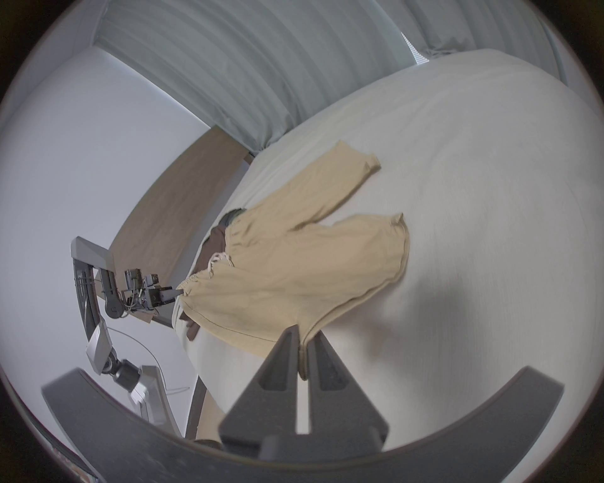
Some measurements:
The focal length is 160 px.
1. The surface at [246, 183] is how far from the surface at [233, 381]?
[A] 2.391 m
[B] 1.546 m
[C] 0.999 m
[C] 0.999 m
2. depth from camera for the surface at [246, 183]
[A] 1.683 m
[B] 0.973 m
[B] 0.973 m
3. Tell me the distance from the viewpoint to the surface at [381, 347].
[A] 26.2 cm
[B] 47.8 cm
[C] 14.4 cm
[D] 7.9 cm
[C] 14.4 cm
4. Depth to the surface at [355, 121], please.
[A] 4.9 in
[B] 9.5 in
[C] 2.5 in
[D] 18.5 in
[D] 18.5 in
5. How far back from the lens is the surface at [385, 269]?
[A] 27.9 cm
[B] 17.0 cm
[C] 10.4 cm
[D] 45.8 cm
[B] 17.0 cm
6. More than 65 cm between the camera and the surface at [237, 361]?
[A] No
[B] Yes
[A] No
